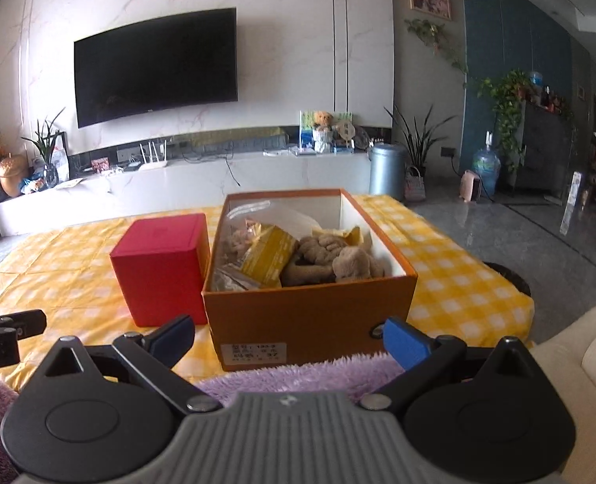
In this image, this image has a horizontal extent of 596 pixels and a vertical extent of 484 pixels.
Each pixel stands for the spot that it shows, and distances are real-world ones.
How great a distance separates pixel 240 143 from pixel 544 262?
2.155 meters

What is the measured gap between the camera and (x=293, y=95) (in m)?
1.916

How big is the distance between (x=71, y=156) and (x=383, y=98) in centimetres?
249.6

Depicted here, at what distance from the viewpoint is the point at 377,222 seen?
2.222 feet

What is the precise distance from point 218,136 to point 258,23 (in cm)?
88.7

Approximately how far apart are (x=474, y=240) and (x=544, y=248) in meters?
0.570

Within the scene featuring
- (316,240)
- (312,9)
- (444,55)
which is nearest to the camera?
(316,240)

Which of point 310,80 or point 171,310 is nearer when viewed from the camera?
point 171,310

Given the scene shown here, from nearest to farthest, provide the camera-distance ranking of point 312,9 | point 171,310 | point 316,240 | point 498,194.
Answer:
point 171,310 < point 316,240 < point 312,9 < point 498,194

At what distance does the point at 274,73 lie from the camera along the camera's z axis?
1816 millimetres

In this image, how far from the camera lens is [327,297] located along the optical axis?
275mm

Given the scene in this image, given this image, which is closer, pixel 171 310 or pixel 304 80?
pixel 171 310

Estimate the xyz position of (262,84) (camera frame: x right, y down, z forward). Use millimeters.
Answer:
(-238, -1098, 1839)

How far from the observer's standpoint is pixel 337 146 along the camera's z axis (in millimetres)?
2029

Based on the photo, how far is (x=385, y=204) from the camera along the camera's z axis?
782 millimetres

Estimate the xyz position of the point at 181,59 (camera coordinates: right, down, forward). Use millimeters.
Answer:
(-756, -1203, 1553)

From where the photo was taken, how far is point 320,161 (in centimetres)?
193.0

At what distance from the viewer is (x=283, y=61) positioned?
5.861 ft

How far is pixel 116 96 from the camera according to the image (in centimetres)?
156.1

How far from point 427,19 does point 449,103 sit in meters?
0.777

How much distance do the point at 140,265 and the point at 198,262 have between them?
7.3 cm

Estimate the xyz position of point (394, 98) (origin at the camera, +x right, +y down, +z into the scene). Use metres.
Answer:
(0.768, -1.133, 2.049)
